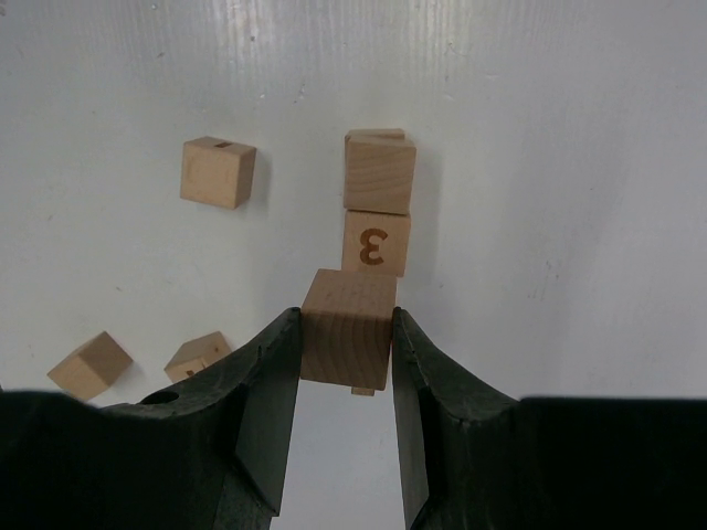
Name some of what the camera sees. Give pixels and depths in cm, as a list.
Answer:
- plain wood block (348, 332): 14.2 cm

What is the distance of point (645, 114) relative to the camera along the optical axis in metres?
0.229

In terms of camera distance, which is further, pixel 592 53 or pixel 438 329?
pixel 438 329

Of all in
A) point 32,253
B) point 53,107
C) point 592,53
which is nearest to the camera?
point 592,53

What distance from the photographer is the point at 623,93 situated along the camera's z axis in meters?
0.226

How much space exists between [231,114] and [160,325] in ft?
0.492

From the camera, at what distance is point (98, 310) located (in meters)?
0.291

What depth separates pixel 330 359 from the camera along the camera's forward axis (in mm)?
147

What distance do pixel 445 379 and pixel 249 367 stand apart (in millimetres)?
41

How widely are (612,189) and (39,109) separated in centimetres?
32.7

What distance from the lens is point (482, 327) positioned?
0.283 meters

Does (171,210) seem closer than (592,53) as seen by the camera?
No

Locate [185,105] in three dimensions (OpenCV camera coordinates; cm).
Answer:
(-9.8, -8.7, 23.8)

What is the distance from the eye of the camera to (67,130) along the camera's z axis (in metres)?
0.246

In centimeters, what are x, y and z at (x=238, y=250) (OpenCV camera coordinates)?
(-7.7, -0.8, 27.0)

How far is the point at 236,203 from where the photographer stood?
23.2cm

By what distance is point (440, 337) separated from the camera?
0.287 m

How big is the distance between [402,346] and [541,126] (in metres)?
0.180
